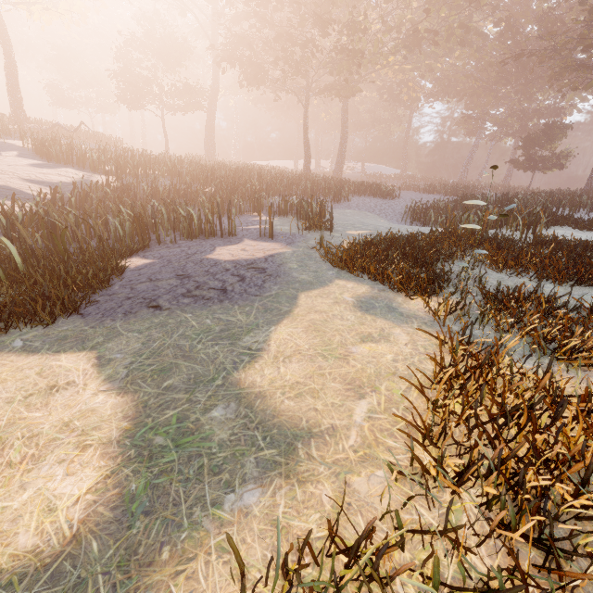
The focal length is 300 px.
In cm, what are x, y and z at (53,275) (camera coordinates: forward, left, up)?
(577, 474, 41)

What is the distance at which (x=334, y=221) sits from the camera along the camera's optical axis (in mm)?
14234

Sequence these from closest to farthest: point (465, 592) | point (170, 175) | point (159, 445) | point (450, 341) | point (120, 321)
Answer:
1. point (465, 592)
2. point (159, 445)
3. point (450, 341)
4. point (120, 321)
5. point (170, 175)

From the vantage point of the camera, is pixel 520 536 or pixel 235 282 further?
pixel 235 282

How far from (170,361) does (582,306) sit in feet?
23.9

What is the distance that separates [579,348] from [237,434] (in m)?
4.54

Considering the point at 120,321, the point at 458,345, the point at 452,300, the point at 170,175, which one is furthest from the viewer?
the point at 170,175

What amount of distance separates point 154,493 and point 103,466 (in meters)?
0.53

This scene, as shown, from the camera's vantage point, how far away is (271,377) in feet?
11.1

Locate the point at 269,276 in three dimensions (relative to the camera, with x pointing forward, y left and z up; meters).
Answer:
(6.59, 0.61, 0.44)

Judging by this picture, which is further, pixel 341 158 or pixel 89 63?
pixel 89 63

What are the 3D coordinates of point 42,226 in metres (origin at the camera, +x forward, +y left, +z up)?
(7.64, 6.55, 1.80)

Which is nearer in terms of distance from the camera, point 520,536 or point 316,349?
point 520,536

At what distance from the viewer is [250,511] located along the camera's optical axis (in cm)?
204

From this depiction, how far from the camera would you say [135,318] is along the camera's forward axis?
15.2ft

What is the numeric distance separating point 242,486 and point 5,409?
8.27 ft

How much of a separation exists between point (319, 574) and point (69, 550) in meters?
1.53

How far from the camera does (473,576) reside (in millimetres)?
1742

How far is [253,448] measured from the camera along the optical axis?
2.50m

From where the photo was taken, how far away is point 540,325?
4.67m

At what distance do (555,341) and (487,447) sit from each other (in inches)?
121

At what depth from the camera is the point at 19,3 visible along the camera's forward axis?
2398 cm

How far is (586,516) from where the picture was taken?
1.95 m
